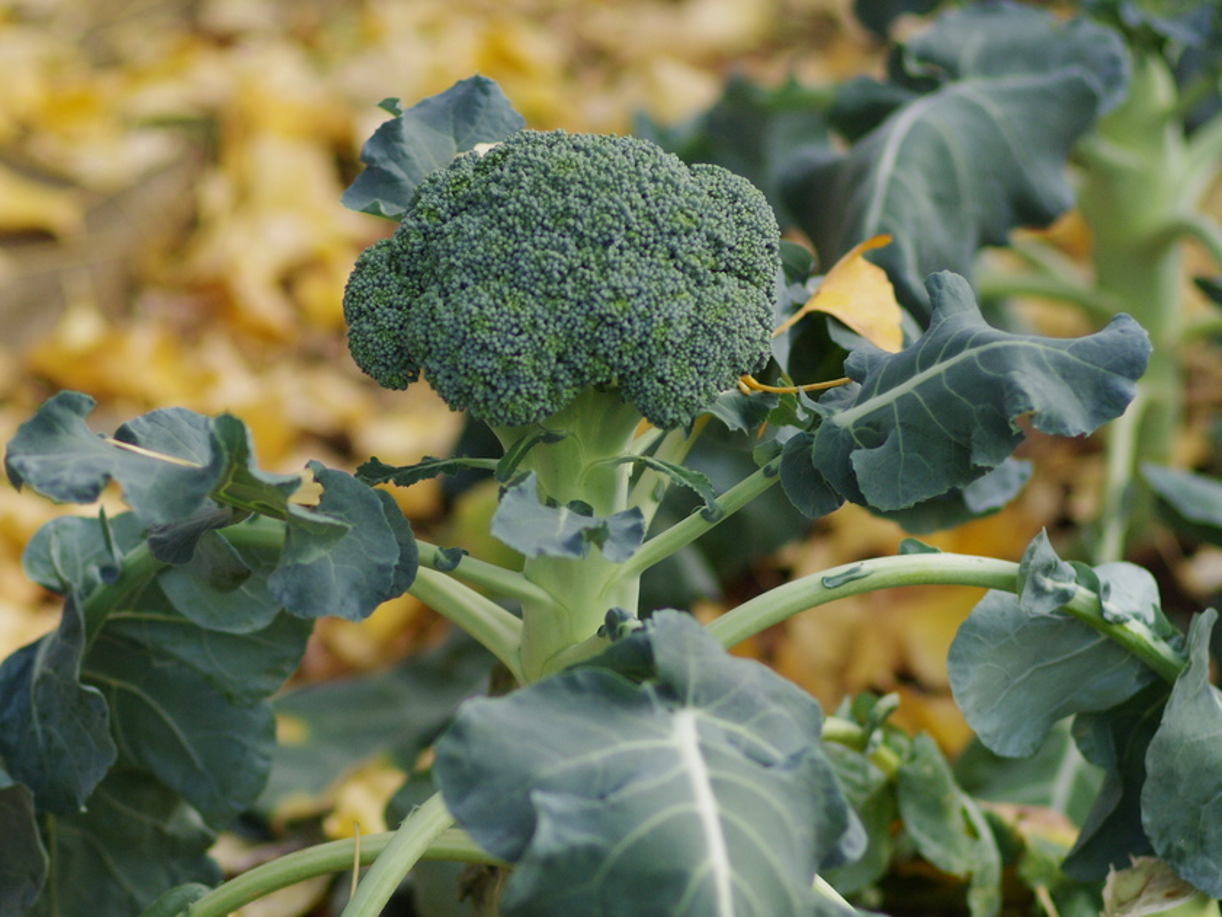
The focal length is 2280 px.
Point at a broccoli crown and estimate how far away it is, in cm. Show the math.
Location: (571, 281)
Edges: (345, 297), (776, 266)
Span in the image = √((776 - 345)² + (297 - 266)²) = 432 px
Physical span ≈ 12.8 cm
Depth = focal length × physical span / span in the image = 2280 × 12.8 / 432 = 67.6 cm
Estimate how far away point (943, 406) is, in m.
0.675
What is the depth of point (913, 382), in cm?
68.5
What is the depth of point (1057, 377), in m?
0.674
